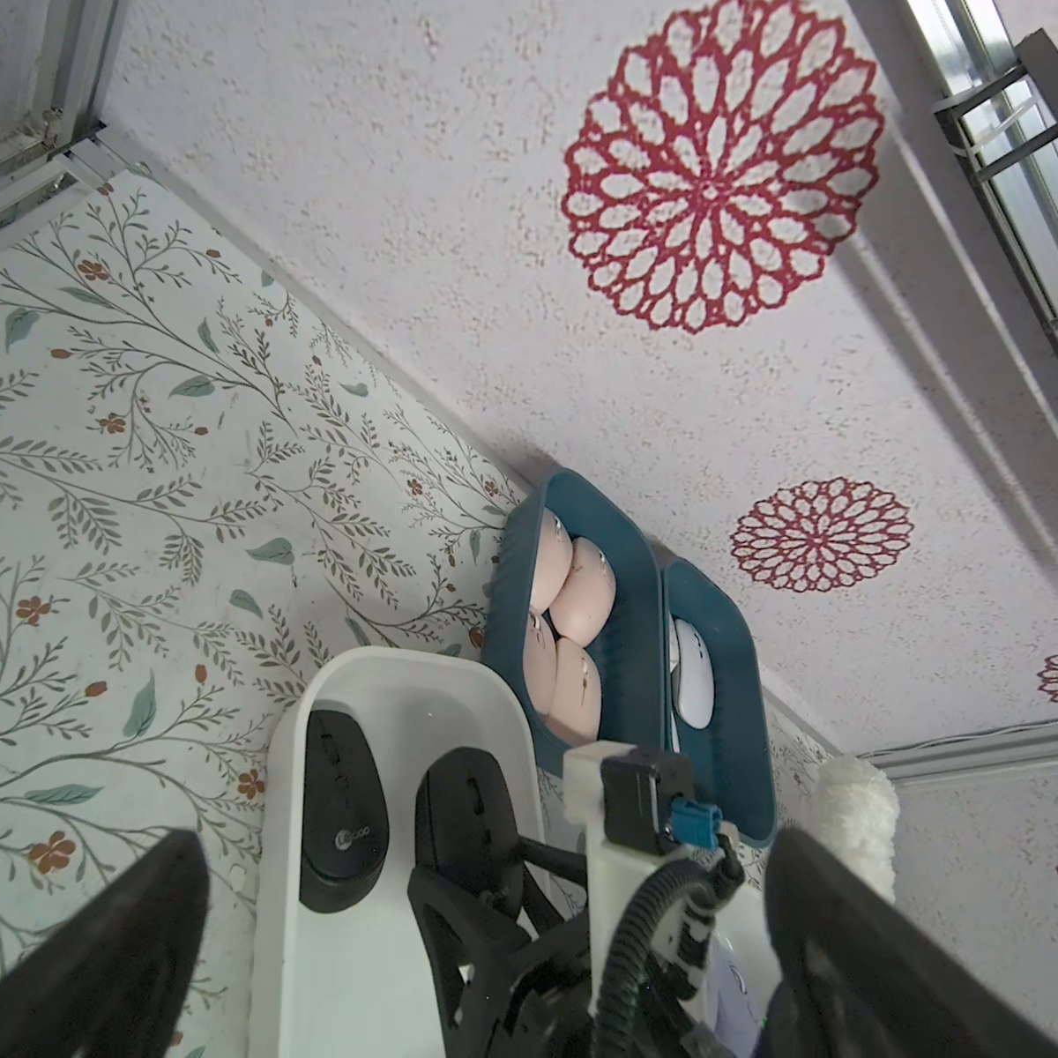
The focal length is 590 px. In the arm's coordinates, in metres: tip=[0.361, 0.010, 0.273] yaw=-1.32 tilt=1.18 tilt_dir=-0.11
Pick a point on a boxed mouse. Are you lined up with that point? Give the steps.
Boxed mouse: at (341, 823)
Going straight down, the gripper lands at: (112, 909)
Gap right in the image ≈ 0.090 m
Gap up in the image ≈ 0.038 m
Image right, in the arm's axes = (cos(yaw), sin(yaw)) = (cos(-1.32), sin(-1.32)) = (0.248, -0.969)
Image up, in the arm's axes = (-sin(yaw), cos(yaw)) = (0.969, 0.248)
Move = gap right · image right + gap up · image up = 0.090 · (0.248, -0.969) + 0.038 · (0.969, 0.248) = (0.059, -0.078) m
Target = tip + move = (0.361, 0.010) + (0.059, -0.078) = (0.420, -0.068) m
Length of the move = √(0.059² + (-0.078)²) = 0.098 m
Lined up (within 0.02 m)? 0.098 ≥ 0.02, so no
